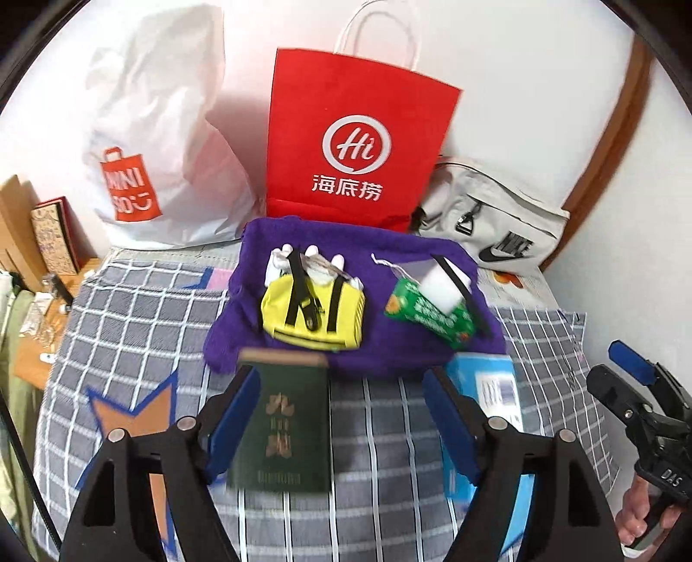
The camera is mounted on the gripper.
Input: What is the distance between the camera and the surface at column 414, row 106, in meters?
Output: 0.252 meters, roughly.
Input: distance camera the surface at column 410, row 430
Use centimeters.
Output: Somewhere near 25.8 centimeters.
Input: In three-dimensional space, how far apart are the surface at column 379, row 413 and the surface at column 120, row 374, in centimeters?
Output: Around 29.7 centimeters.
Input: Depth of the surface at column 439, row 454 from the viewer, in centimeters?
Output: The depth is 24.5 centimeters.
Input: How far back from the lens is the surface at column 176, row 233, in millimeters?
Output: Estimated at 292 millimeters.
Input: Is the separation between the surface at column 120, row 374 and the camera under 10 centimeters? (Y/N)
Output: N
